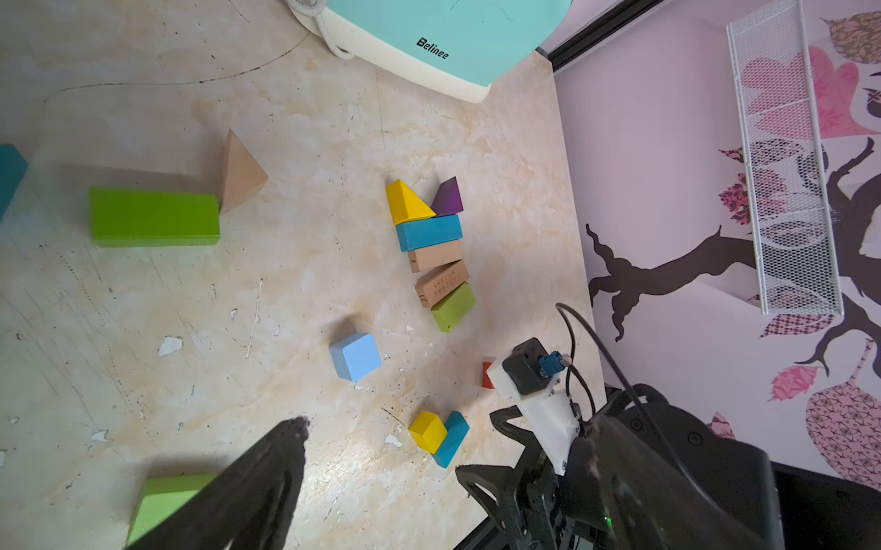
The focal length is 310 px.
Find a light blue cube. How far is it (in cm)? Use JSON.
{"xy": [355, 356], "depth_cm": 26.6}
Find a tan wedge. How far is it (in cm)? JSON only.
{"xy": [240, 173], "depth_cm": 22.7}
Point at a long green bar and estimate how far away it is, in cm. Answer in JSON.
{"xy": [154, 216], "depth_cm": 19.1}
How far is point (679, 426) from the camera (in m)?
0.180
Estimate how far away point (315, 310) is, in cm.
27.8
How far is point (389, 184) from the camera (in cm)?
35.2
